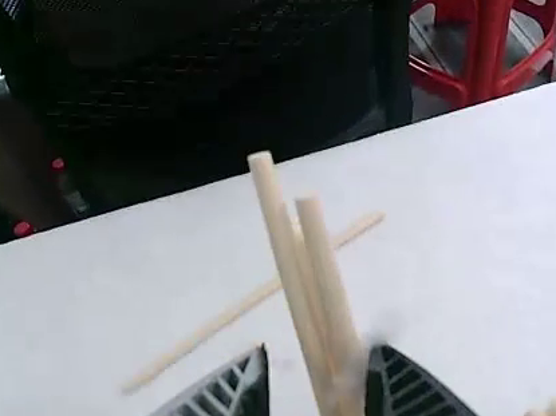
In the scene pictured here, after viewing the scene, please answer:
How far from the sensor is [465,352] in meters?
0.33

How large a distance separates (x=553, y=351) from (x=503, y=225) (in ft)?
0.28

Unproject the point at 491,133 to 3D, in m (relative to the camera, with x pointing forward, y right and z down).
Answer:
(0.422, 0.149, -0.052)

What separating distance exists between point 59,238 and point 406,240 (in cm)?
23.6

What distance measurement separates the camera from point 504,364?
12.61 inches

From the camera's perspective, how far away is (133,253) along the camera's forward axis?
1.336 feet

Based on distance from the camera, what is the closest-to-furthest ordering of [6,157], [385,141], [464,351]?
[464,351] < [385,141] < [6,157]

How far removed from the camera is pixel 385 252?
0.38 m

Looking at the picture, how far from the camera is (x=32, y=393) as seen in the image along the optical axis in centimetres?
35.7

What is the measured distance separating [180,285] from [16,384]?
111 mm

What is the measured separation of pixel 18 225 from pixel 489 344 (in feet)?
3.30

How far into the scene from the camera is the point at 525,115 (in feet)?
1.40

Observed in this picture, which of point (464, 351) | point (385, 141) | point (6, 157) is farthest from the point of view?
point (6, 157)

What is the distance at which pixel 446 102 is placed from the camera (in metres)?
1.39

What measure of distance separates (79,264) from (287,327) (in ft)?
0.49

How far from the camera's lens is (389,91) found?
2.231 ft

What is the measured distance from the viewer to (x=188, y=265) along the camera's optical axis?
1.294ft

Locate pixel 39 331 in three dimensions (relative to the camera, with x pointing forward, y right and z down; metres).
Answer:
(0.383, -0.149, 0.077)

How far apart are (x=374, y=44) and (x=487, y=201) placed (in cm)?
30.6

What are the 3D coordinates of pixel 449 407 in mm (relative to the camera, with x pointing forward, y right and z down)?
(107, 31, 36)

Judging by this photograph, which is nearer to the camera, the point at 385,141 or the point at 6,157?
the point at 385,141

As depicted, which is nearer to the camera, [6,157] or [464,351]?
[464,351]

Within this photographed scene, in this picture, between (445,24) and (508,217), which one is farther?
(445,24)
